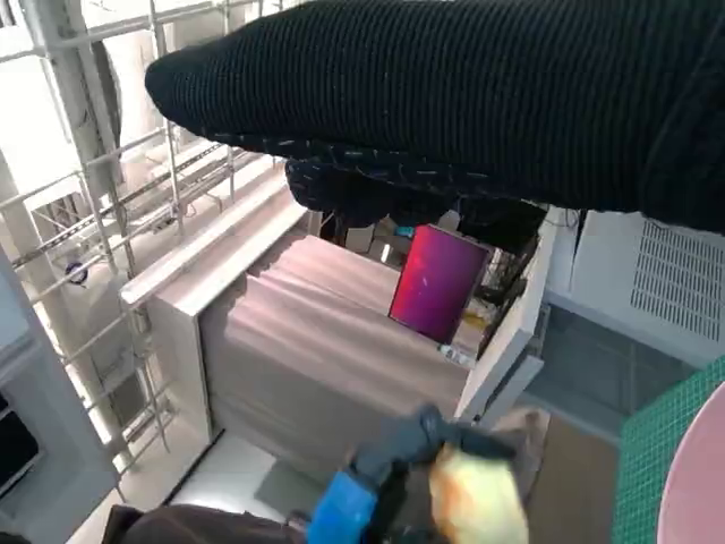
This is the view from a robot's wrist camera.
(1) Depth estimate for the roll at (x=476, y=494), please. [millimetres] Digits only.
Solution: 253
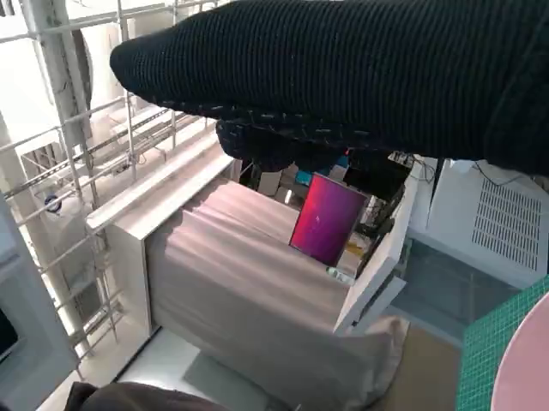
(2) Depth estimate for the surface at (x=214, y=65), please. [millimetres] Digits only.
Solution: 75
